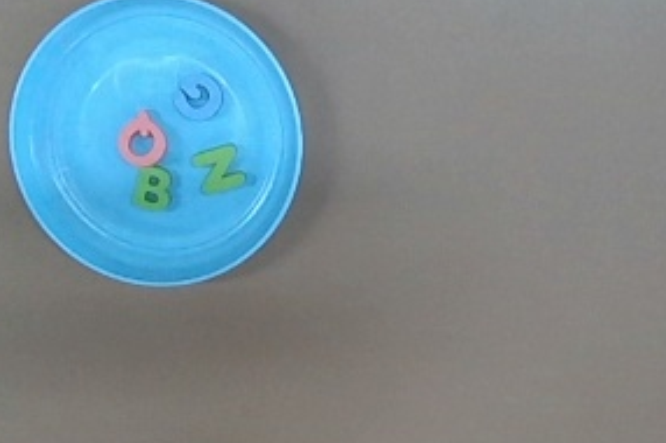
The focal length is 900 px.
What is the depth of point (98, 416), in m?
0.67
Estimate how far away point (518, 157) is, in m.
0.62
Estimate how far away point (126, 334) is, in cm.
65.6
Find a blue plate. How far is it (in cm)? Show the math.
Position in the image: (157, 134)
Opposite edges: (50, 33), (263, 245)
Size in pixels = √((263 - 50)² + (245 - 33)²) = 301 px
Real size ≈ 19.9 cm
Distance = focal length × real size / size in pixels = 900 × 19.9 / 301 = 59.5 cm
